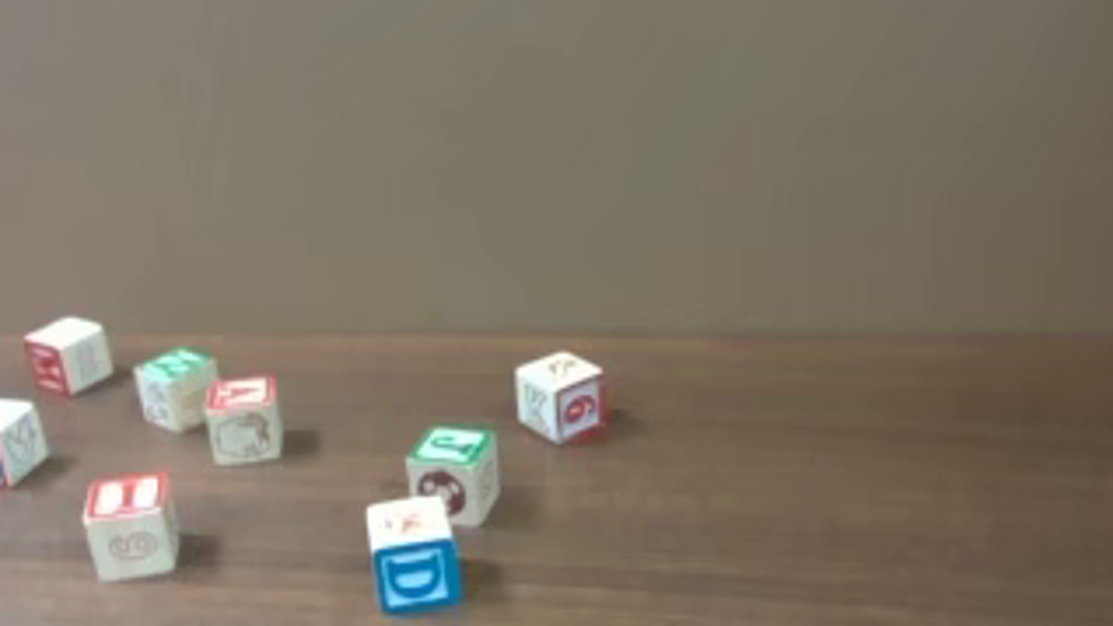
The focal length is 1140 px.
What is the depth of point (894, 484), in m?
0.480
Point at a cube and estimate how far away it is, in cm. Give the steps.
Location: (407, 526)
Opposite edges: (404, 502), (423, 605)
Apparent span = sqrt((423 - 404)^2 + (605 - 502)^2) = 105 px
Actual span ≈ 3.9 cm
Depth = focal length * actual span / apparent span = 1140 * 3.9 / 105 = 42.3 cm
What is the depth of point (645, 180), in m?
0.598
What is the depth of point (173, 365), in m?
0.564
